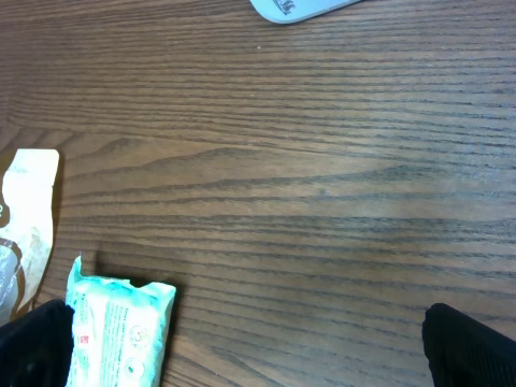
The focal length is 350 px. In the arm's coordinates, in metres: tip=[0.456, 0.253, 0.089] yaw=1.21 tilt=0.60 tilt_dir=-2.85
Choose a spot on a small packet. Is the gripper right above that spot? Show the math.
Small packet: at (120, 326)
Going straight down, the gripper lands at: (326, 265)
Offset right in the picture ≈ -0.114 m
Offset up in the picture ≈ -0.041 m
Picture right, in the arm's axes = (cos(yaw), sin(yaw)) = (cos(1.21), sin(1.21)) = (0.353, 0.936)
Picture up, in the arm's axes = (-sin(yaw), cos(yaw)) = (-0.936, 0.353)
Move = offset right × picture right + offset up × picture up = -0.114 × (0.353, 0.936) + (-0.041) × (-0.936, 0.353) = (-0.002, -0.121) m
New position = tip + move = (0.456, 0.253) + (-0.002, -0.121) = (0.454, 0.132) m
Length of the move = √((-0.002)² + (-0.121)²) = 0.121 m
Lined up (within 0.02 m)? 0.121 ≥ 0.02, so no
